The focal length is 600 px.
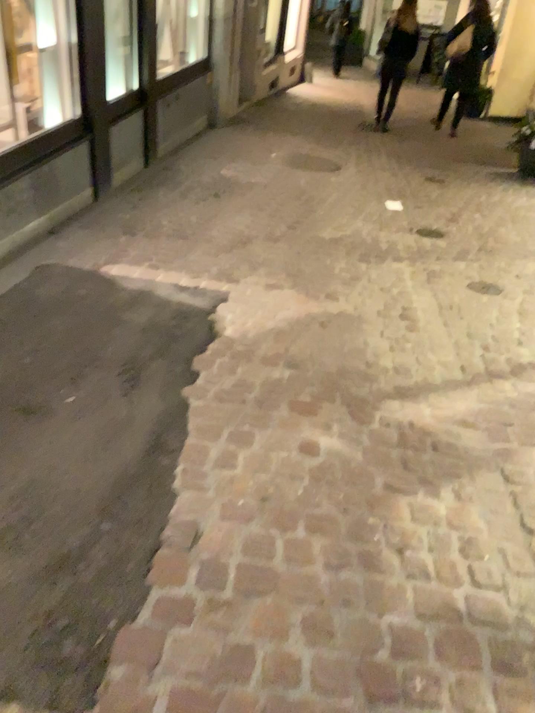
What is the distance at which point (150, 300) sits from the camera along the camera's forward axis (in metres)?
2.79

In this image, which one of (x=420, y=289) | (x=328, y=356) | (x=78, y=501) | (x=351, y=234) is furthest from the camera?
(x=351, y=234)

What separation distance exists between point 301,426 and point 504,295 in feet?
6.39

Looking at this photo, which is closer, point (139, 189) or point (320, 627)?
point (320, 627)

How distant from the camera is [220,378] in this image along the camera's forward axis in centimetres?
228

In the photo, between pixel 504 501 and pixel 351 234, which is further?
pixel 351 234

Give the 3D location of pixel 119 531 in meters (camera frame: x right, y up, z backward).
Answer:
(-0.38, -0.48, -1.55)

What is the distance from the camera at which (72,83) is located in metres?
4.15

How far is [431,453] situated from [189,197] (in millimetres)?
3027

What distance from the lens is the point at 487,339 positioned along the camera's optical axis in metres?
2.89

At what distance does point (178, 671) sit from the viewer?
1.24 metres

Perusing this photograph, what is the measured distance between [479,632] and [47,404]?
1453 millimetres

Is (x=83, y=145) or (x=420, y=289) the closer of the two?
(x=420, y=289)

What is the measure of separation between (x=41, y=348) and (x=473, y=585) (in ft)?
5.61

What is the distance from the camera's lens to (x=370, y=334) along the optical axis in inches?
110

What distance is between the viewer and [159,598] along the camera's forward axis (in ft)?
4.55

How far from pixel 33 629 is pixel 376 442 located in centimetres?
119

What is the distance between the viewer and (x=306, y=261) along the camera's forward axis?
3.56 metres

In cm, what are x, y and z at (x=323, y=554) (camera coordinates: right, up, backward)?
(15, -54, -157)

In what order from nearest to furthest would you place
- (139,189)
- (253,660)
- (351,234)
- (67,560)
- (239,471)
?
(253,660) < (67,560) < (239,471) < (351,234) < (139,189)

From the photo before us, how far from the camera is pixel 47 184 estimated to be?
329cm

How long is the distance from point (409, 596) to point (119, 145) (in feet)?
13.0

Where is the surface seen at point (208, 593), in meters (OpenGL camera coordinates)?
(-0.14, -0.58, -1.41)
